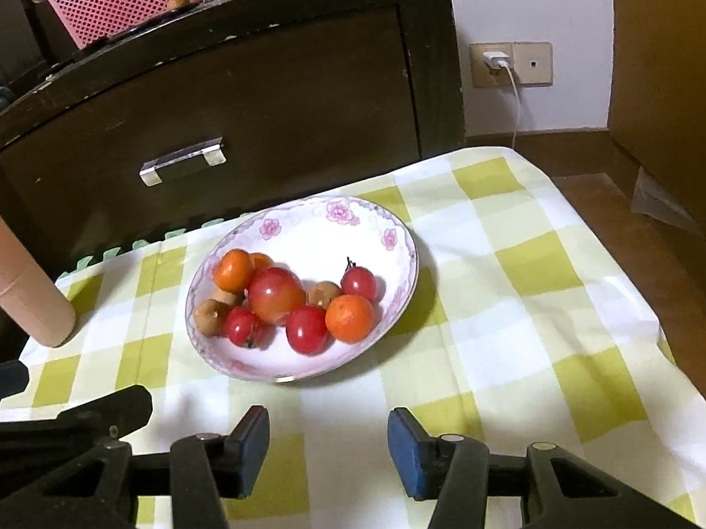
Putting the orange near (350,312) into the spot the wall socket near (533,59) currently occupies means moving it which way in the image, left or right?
right
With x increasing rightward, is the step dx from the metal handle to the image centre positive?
yes
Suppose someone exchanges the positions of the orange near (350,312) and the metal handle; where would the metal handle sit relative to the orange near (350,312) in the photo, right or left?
right
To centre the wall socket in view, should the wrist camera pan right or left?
right
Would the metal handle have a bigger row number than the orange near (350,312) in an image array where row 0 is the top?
no
